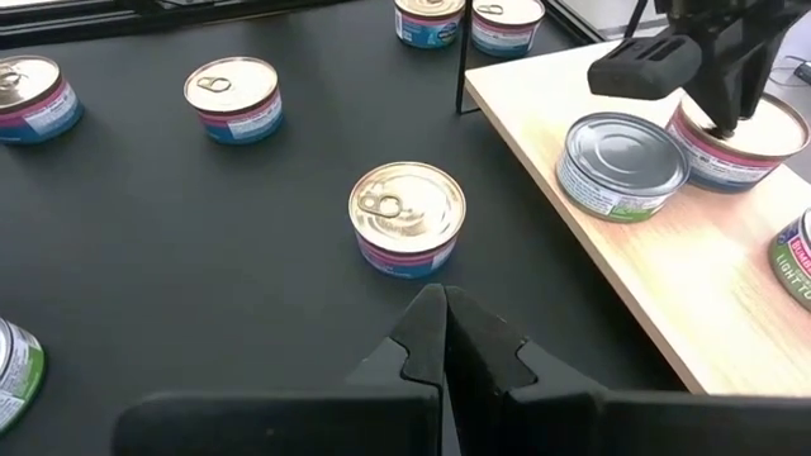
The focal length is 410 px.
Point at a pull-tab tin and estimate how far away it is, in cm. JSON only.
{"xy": [408, 217], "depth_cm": 29.7}
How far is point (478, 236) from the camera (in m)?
0.341
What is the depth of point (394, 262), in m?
0.297
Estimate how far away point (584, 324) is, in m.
0.295
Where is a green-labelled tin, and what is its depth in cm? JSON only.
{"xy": [624, 165], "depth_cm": 28.7}
